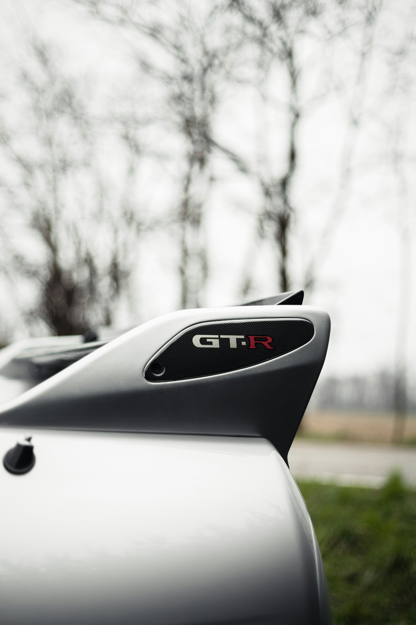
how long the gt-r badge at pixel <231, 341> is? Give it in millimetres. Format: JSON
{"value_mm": 83}
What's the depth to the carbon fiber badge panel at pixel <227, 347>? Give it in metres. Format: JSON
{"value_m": 0.590}
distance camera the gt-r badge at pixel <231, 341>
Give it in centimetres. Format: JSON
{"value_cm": 59.2}
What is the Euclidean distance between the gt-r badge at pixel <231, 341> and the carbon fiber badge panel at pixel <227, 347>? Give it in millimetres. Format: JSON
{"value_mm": 9}
